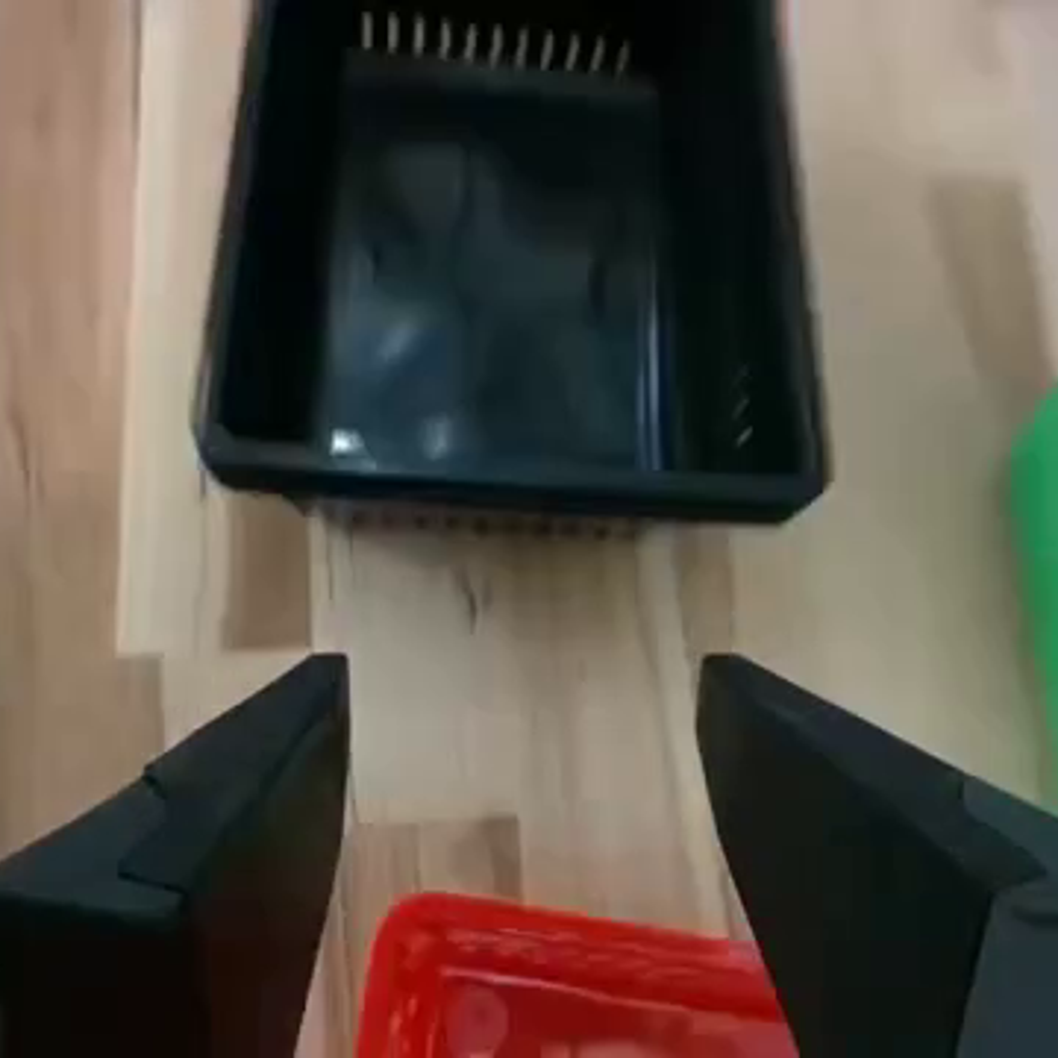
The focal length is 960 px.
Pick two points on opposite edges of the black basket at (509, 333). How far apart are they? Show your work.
Real size: about 12.7 cm
Opposite edges: (221, 261), (800, 261)
Size in the image = 800 - 221 = 579 px
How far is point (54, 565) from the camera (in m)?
0.230
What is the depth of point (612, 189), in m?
0.281
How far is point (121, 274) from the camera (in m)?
0.258
